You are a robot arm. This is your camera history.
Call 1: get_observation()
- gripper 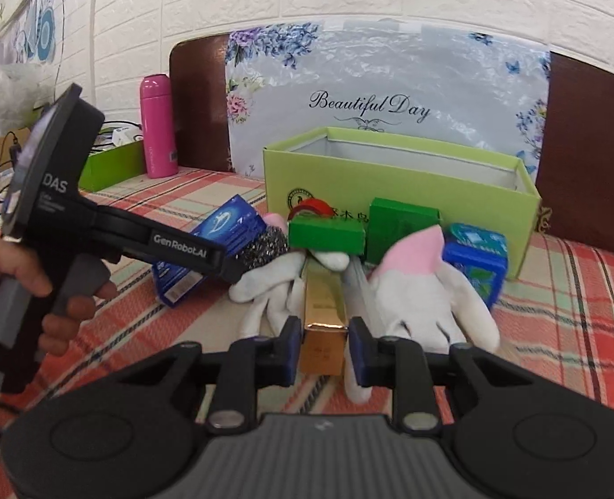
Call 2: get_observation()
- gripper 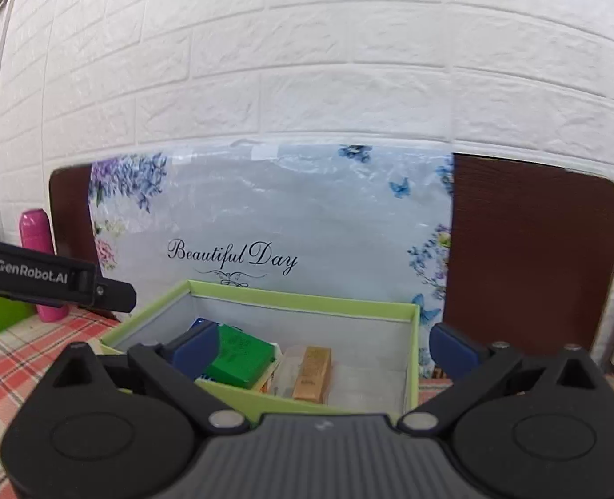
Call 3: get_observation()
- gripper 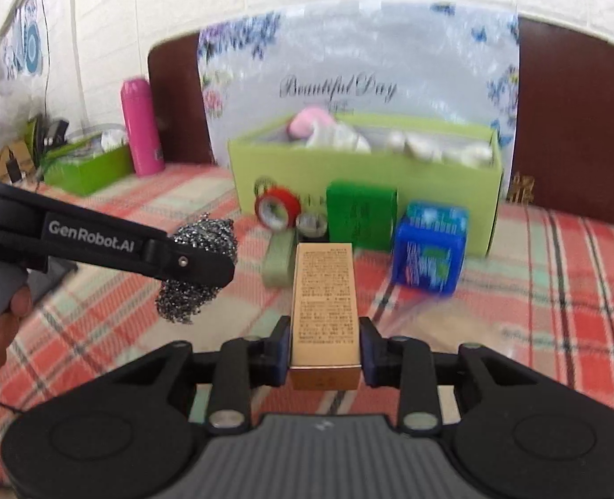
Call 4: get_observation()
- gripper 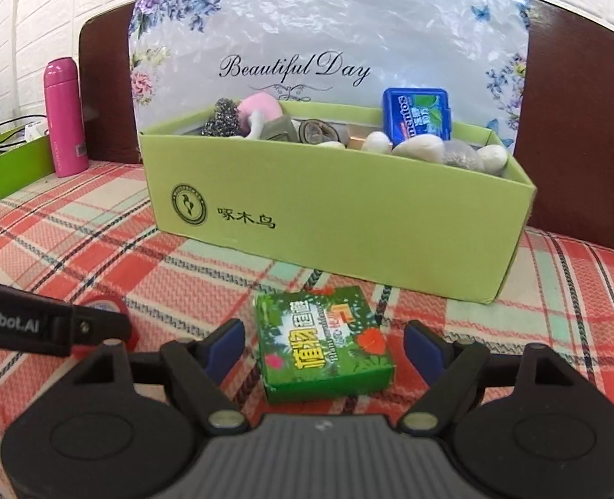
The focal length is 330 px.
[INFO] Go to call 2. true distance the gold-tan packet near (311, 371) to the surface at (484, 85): 327 millimetres.
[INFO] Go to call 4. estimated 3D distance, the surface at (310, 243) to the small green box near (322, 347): 83 millimetres.
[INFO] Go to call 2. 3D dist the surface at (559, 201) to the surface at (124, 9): 617 millimetres.
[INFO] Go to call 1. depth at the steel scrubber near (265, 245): 273 millimetres.
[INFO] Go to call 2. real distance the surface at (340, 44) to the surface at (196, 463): 350 millimetres.
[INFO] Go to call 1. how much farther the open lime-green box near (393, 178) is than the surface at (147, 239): 107 millimetres.
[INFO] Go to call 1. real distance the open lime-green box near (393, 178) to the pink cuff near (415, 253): 72 millimetres.
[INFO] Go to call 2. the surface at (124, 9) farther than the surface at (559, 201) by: 91 millimetres.
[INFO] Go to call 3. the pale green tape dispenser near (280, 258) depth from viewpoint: 266 millimetres.
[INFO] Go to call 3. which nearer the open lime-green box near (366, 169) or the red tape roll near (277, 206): The open lime-green box.
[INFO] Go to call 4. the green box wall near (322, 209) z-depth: 198 millimetres.
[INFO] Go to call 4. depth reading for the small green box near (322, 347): 150 millimetres.
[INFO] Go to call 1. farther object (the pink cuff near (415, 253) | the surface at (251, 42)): The surface at (251, 42).
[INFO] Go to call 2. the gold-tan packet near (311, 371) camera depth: 299 millimetres.
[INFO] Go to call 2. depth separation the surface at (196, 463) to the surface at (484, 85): 216 millimetres.
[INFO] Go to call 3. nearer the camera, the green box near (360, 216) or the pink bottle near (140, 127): The green box.
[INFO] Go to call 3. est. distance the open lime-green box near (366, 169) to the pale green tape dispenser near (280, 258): 106 millimetres.
